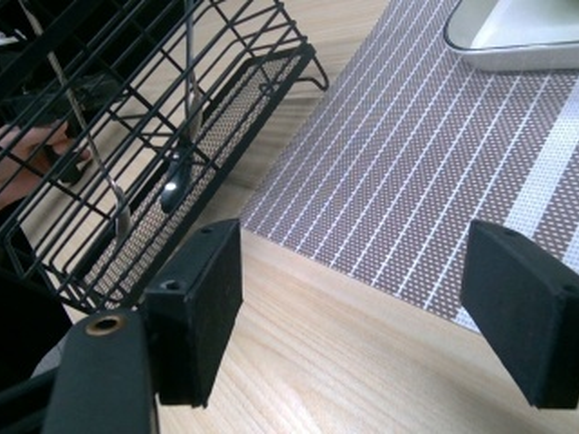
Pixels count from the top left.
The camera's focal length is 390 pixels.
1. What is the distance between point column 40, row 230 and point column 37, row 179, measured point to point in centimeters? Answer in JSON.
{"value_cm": 6.0}
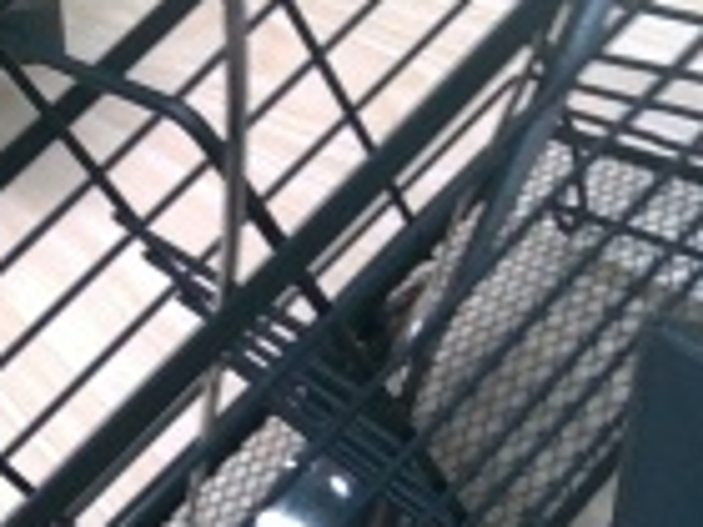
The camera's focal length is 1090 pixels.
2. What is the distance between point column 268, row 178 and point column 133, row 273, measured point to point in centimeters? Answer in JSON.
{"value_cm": 5.8}
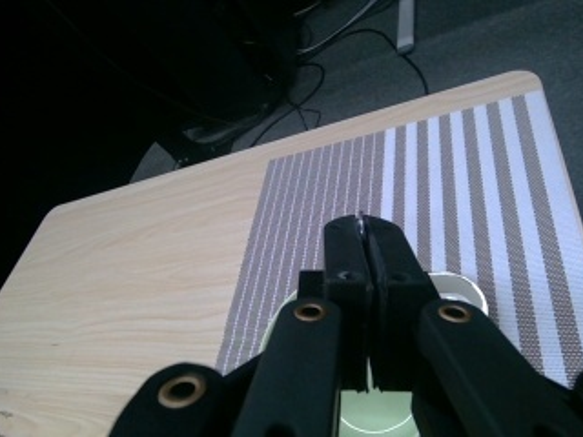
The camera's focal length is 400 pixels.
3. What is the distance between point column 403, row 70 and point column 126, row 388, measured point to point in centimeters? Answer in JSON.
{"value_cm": 157.1}
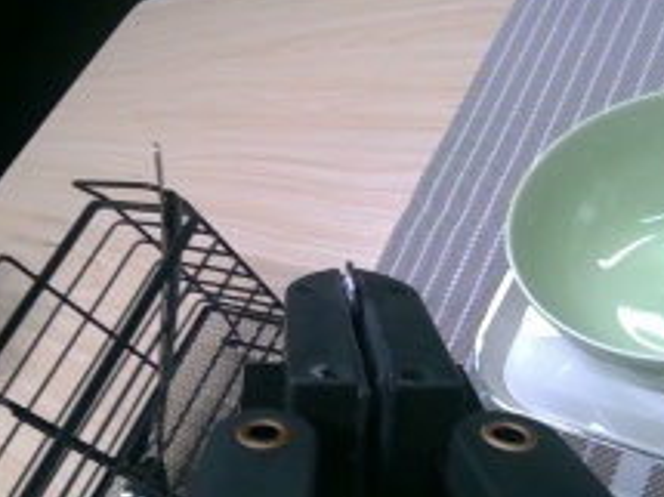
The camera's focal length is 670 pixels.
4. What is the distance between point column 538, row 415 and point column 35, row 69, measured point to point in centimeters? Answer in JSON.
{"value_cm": 129.4}
